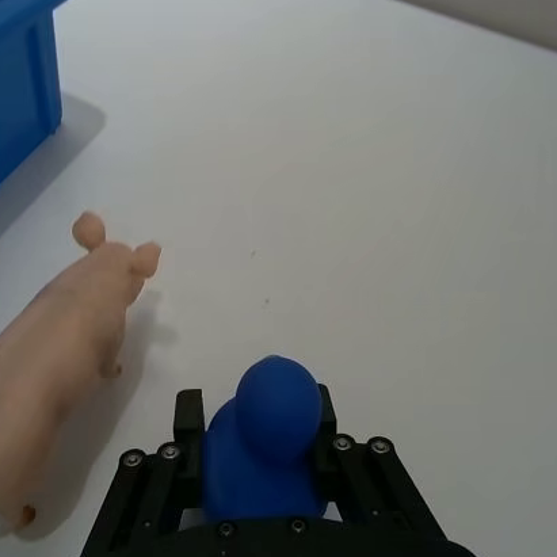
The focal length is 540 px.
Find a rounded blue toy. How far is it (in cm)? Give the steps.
Position in the image: (277, 381)
Edges: (205, 439), (316, 435)
Apparent span = √((316 - 205)² + (439 - 435)²) = 111 px
True span ≈ 3.2 cm
Distance from the camera = focal length × true span / apparent span = 540 × 3.2 / 111 = 15.6 cm
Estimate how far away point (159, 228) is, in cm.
23.6
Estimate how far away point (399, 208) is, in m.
0.268
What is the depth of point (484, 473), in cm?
18.9
